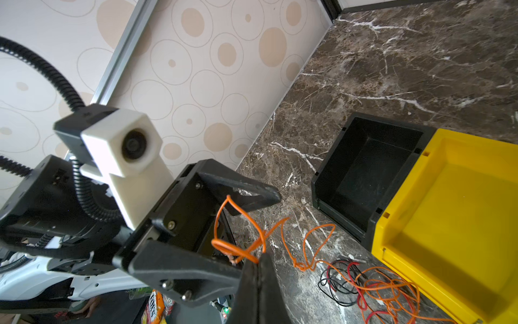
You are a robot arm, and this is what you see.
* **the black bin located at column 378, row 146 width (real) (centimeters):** 11.5
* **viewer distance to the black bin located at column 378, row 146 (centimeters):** 34.6
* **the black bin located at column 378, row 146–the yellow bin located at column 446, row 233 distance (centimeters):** 15.7
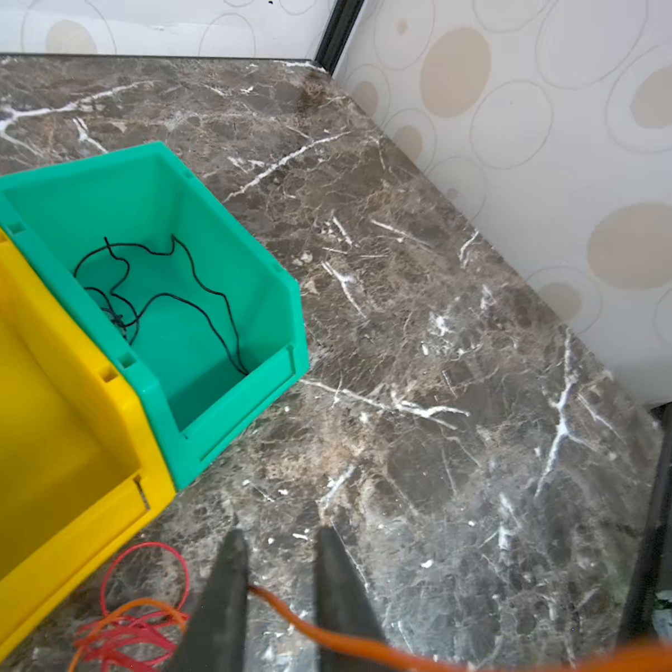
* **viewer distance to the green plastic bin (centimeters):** 28.4
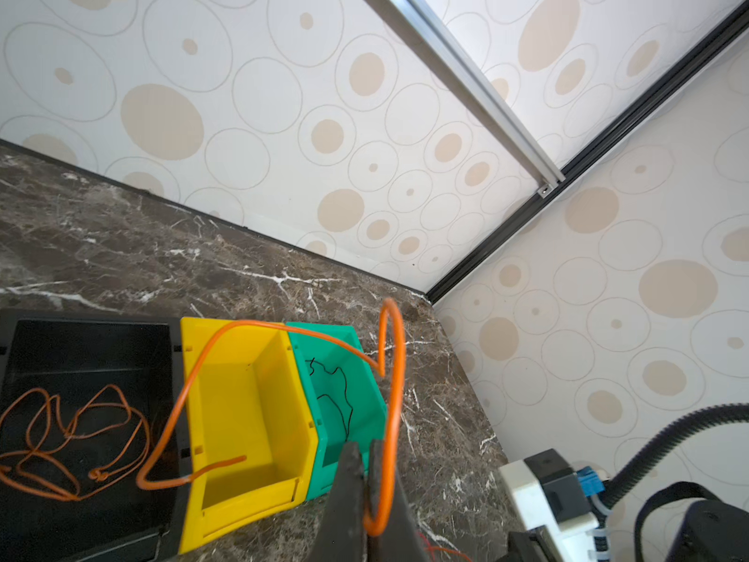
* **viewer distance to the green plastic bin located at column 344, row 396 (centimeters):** 46.4
